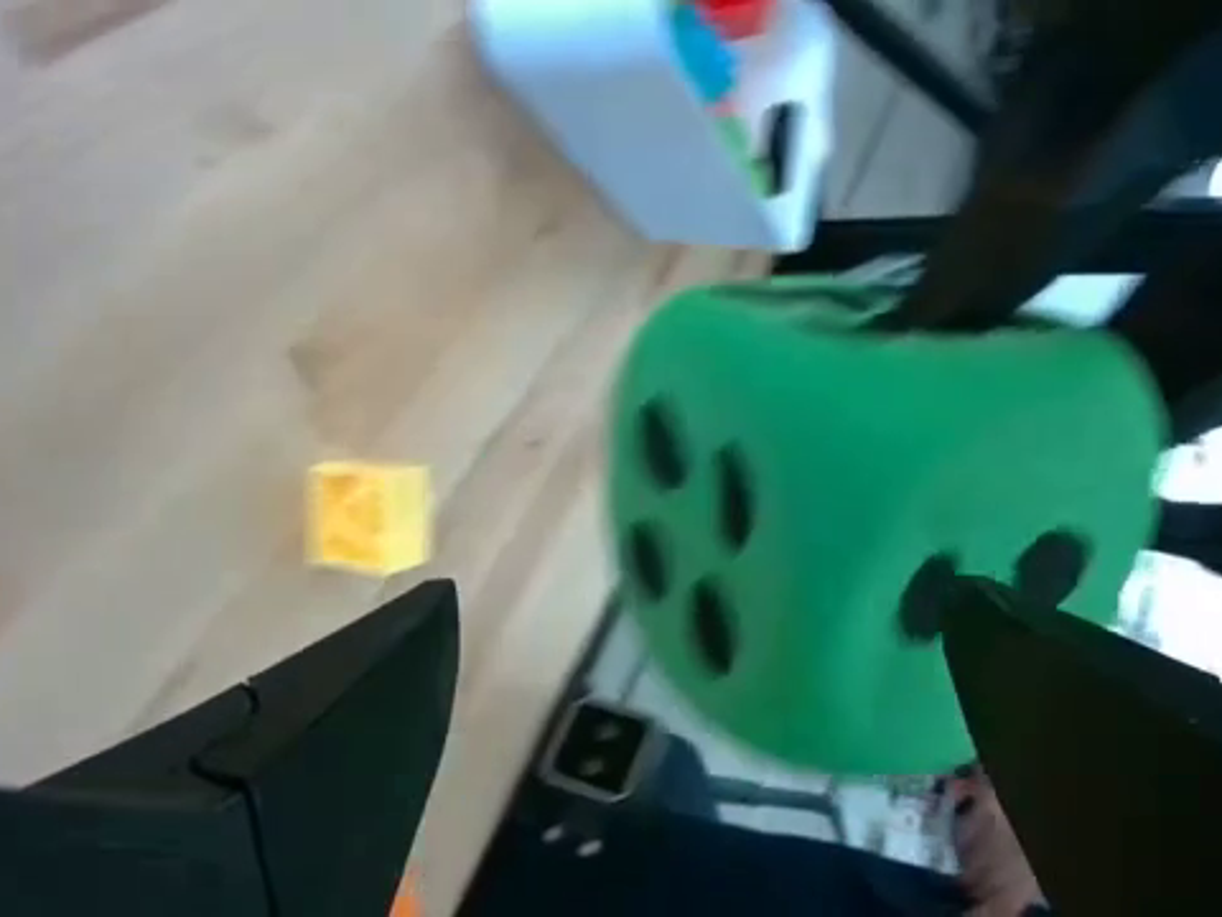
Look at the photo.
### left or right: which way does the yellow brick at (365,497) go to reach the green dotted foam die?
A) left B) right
B)

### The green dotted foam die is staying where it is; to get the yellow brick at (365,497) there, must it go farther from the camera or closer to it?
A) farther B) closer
B)

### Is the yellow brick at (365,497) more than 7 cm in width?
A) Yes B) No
B)

